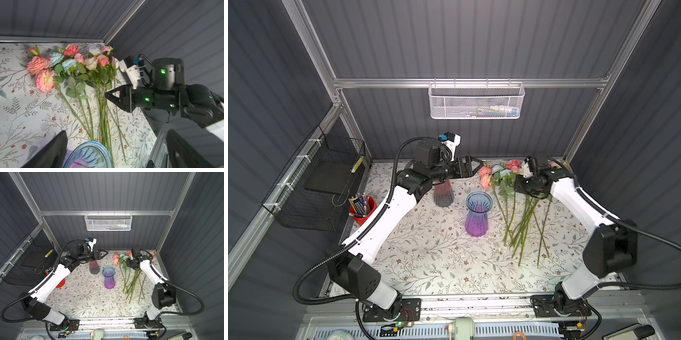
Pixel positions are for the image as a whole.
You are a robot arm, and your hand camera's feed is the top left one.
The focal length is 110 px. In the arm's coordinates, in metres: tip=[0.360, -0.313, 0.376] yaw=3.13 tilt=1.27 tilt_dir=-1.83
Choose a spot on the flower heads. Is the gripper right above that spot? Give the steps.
Flower heads: pixel (70, 64)
Where the gripper would land: (35, 165)
Error right in the picture ≈ -0.014 m, ignoring height (the point only appears right of the landing spot because of the viewpoint)
Error up in the picture ≈ 0.311 m
Picture right, in the arm's axes = (cos(yaw), sin(yaw)) = (cos(3.13), sin(3.13)) = (-1.000, 0.012)
Picture up, in the arm's axes = (-sin(yaw), cos(yaw)) = (-0.012, -1.000)
Move = error right · picture right + error up · picture up = -0.014 · (-1.000, 0.012) + 0.311 · (-0.012, -1.000) = (0.010, -0.311) m
Target = tip + move = (0.360, -0.313) + (0.010, -0.311) = (0.370, -0.624) m
Distance to move = √(0.010² + (-0.311)²) = 0.311 m
Lined up (within 0.02 m)? 0.311 ≥ 0.02, so no
